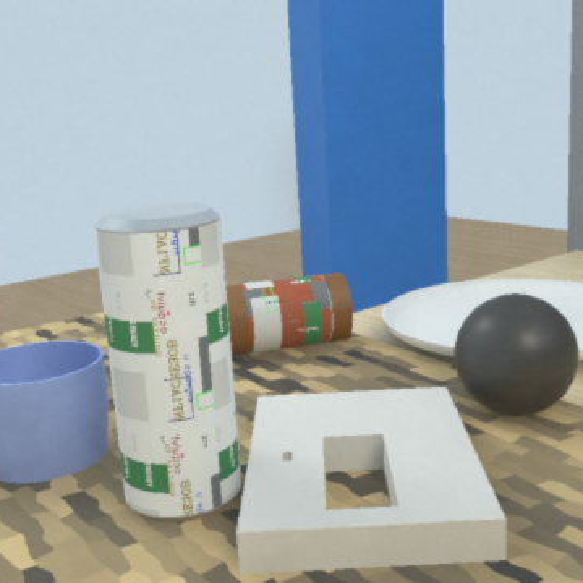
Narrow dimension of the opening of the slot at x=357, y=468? About 29 millimetres
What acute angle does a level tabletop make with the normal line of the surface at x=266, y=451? About 90°
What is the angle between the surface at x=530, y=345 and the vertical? About 26°
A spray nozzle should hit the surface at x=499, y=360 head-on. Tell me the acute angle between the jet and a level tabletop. About 12°
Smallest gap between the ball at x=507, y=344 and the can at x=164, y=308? About 131 millimetres
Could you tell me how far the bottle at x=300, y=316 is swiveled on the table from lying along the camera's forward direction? About 76°
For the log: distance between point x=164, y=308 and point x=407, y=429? About 138 millimetres
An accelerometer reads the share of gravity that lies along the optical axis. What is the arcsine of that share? About 14°
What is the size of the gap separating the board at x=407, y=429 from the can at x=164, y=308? About 4 millimetres
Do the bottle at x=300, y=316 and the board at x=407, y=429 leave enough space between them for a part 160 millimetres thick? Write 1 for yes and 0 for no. 0
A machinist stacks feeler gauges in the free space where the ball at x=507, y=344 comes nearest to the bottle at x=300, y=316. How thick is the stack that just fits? About 121 millimetres
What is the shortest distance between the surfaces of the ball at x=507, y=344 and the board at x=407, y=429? About 8 millimetres
